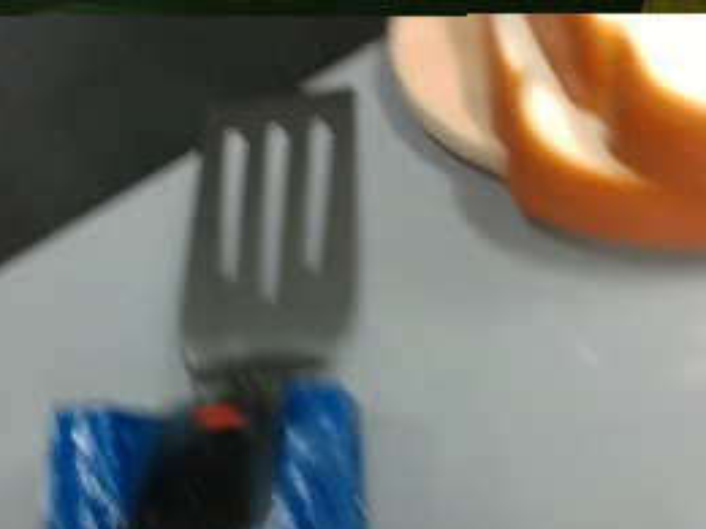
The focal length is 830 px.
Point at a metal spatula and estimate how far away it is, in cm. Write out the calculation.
Location: (272, 267)
Edge pixels: (194, 241), (354, 241)
Span in pixels = 354 - 194 = 160 px
Actual span ≈ 4.1 cm
Depth = focal length × actual span / span in pixels = 830 × 4.1 / 160 = 21.3 cm
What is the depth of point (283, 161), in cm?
22.0
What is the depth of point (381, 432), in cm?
18.1
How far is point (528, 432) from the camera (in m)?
0.176
